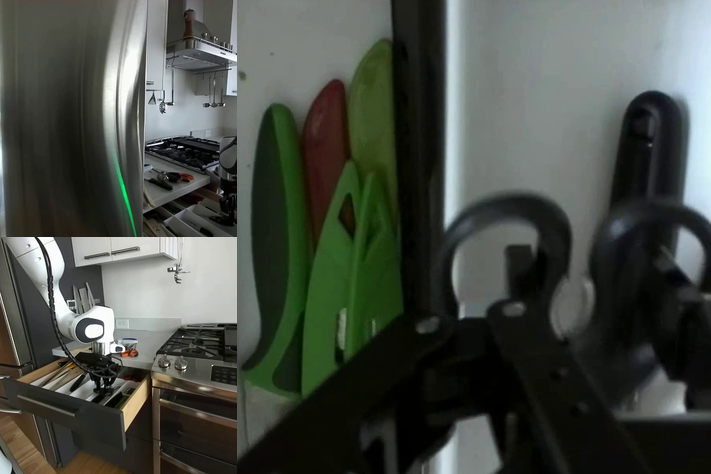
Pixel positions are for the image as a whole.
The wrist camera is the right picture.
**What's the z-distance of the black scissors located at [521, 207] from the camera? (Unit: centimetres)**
It's about 17.3cm away.

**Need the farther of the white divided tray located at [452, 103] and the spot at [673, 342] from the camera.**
The white divided tray located at [452, 103], I'd say.

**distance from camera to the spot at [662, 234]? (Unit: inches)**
About 6.9in.

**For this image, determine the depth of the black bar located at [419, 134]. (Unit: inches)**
About 7.6in.

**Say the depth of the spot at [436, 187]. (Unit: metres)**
Depth: 0.197m.

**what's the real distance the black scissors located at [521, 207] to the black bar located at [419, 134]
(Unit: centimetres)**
Roughly 4.6cm in a straight line.

